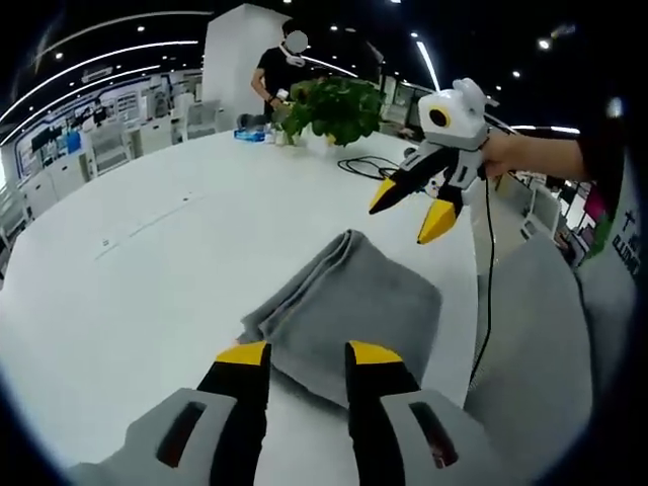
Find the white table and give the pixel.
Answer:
(131, 263)

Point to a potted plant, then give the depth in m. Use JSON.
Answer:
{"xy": [329, 106], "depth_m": 0.586}

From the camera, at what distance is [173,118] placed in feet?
5.980

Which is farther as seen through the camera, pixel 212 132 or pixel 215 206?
pixel 212 132

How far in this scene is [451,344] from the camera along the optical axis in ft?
0.736

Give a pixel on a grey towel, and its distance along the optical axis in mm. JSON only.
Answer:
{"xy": [339, 310], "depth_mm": 210}

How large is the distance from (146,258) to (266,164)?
1.462 feet

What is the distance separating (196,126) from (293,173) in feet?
8.011

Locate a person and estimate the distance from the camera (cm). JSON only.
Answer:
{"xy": [273, 72], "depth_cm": 116.7}

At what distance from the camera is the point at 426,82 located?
409.3cm

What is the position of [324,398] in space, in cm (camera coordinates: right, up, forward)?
(0.7, -14.5, 16.9)

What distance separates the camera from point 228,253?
299mm

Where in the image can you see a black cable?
(369, 167)

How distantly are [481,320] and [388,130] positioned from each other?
3.368 meters

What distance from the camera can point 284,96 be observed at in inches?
45.39

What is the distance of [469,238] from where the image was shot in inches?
17.68

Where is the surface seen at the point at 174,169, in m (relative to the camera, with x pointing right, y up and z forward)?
(-0.442, 0.239, 0.529)

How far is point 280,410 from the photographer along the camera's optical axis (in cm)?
15.4

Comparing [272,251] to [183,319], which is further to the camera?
[272,251]

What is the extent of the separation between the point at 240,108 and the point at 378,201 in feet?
9.915

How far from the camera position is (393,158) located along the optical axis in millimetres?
908
